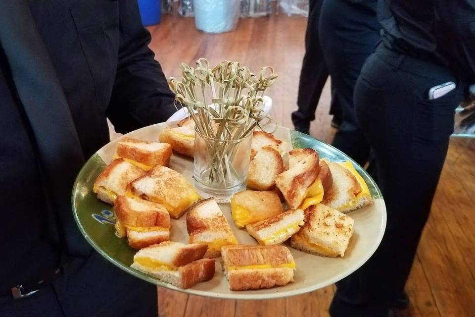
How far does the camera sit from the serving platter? The distance from the camera to the serving platter comes out to 68.2 centimeters.
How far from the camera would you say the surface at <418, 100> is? In camera coordinates, the surface at <418, 100> has a depth of 104.4 centimeters.
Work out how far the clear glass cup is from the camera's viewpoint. The camera sees the clear glass cup at a depth of 79.9 centimeters.
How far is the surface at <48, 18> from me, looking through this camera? The surface at <48, 18> sits 74.7 centimeters from the camera.
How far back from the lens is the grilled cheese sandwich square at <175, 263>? The depth at the grilled cheese sandwich square at <175, 263> is 67.6 centimeters.
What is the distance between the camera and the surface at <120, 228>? From the lens, the surface at <120, 228> is about 72.5 centimeters away.
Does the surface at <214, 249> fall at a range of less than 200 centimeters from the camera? yep
